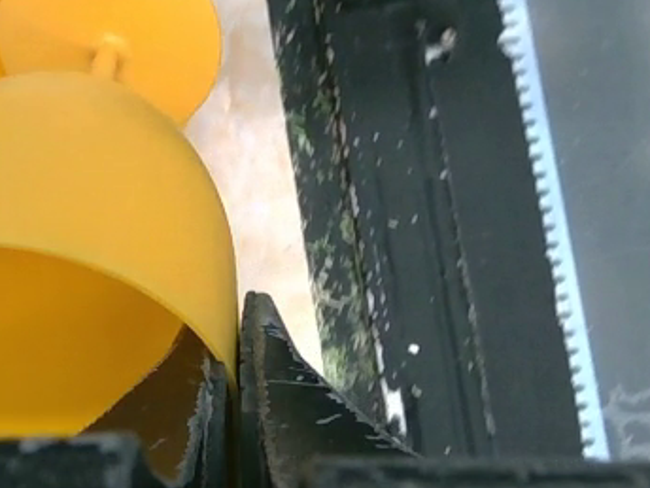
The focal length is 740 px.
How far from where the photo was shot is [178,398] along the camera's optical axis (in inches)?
3.62

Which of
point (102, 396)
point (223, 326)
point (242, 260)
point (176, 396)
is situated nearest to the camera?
point (176, 396)

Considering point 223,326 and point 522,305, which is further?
point 522,305

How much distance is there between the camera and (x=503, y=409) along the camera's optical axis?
46.8 cm

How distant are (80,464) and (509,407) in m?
0.460

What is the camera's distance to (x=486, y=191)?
1.559ft

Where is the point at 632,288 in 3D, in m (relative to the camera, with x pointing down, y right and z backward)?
(0.027, 0.186, -0.477)

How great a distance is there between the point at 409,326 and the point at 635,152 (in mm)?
178

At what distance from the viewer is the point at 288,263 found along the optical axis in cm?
46.9

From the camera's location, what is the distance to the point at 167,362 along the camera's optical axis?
106 millimetres

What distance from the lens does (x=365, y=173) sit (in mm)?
474

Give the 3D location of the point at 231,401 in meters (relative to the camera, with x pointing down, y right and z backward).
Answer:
(0.021, -0.012, -0.098)

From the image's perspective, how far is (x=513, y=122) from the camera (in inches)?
18.84

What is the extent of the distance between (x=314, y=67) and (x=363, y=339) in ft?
0.592

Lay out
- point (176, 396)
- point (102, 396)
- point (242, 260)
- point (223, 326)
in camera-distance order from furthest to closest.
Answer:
point (242, 260) → point (102, 396) → point (223, 326) → point (176, 396)

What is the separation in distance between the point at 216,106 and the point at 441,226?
0.162 m

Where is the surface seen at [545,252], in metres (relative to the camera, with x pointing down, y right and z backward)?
(0.005, 0.134, -0.475)

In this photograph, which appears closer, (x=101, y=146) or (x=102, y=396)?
(x=101, y=146)

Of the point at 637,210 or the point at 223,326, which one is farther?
the point at 637,210

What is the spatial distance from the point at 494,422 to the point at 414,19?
10.07 inches

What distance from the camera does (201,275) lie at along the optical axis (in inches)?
4.55

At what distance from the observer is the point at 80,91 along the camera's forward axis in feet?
0.430

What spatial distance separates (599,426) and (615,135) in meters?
0.179
